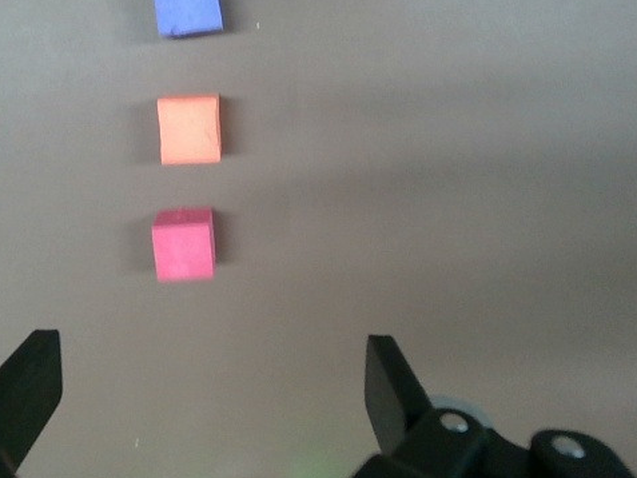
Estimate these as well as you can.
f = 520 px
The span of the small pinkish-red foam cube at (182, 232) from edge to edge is 6 cm.
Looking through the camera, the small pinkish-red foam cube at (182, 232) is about 53 cm away.
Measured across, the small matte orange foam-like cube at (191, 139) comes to 6 cm.
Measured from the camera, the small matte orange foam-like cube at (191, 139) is 51 cm away.
